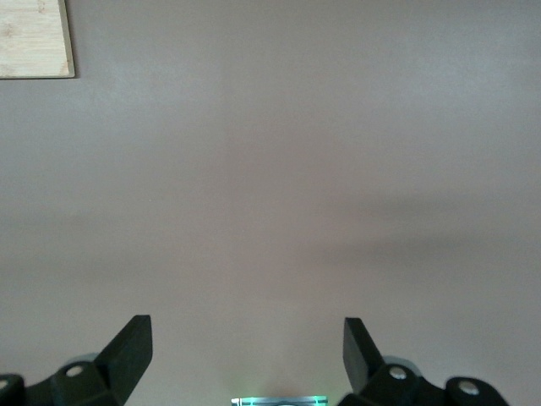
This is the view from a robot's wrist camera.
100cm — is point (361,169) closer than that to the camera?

Yes.

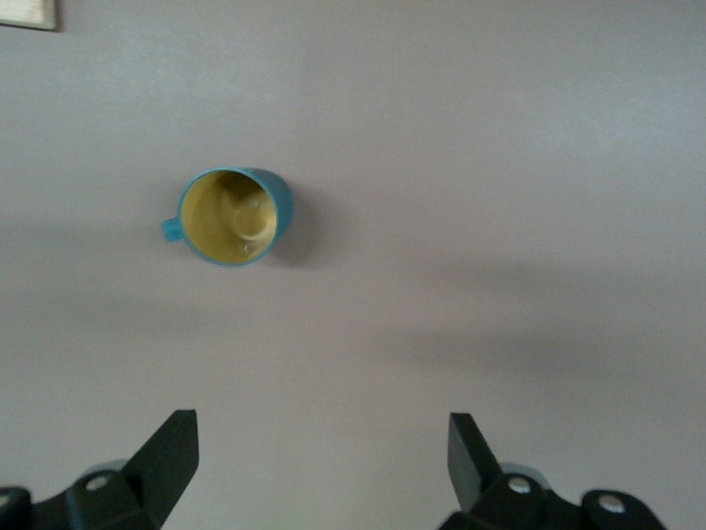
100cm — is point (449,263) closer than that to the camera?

Yes.

